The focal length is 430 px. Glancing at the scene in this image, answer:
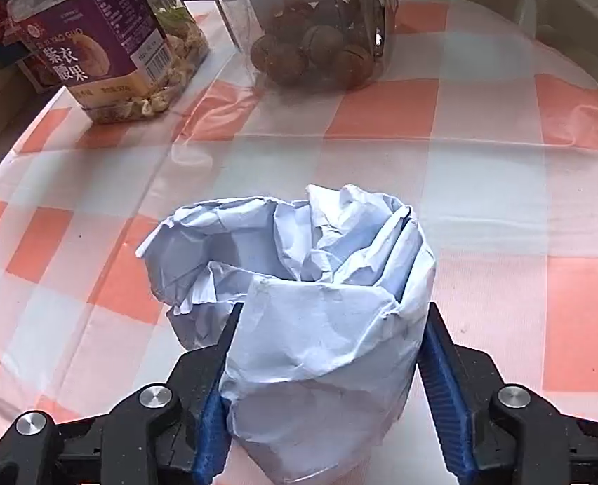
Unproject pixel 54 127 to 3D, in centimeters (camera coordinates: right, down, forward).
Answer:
(-23.5, -10.3, 35.4)

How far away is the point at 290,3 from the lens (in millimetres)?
213

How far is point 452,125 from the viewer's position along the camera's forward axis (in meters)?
0.203

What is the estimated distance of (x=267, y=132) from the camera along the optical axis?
0.242m

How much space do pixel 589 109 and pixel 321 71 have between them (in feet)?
0.508

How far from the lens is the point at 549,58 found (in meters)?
0.213

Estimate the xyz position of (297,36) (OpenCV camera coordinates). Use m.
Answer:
(-0.002, -0.120, 0.234)

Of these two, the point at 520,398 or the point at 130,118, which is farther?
the point at 130,118

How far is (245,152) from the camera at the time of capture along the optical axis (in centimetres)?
23.8

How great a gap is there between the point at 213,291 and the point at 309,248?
0.033m

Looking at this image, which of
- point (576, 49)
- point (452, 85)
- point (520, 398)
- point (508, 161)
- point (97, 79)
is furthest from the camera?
point (576, 49)

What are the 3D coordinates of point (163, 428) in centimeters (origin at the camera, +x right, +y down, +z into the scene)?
(-2.7, 3.6, 7.6)

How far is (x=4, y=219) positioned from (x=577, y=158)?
0.397 meters

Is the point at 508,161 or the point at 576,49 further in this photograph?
the point at 576,49

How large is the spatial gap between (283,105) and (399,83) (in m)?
0.071

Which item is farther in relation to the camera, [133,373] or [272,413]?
[133,373]

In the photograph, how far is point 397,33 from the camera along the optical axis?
0.266m

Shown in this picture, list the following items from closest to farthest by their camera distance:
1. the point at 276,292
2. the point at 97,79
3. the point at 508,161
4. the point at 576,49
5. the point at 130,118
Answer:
1. the point at 276,292
2. the point at 508,161
3. the point at 97,79
4. the point at 130,118
5. the point at 576,49

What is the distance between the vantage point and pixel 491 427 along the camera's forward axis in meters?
0.071

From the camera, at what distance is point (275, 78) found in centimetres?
26.2

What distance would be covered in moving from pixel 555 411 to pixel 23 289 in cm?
28.9

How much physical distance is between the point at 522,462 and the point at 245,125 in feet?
0.756

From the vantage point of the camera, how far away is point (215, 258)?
0.126m
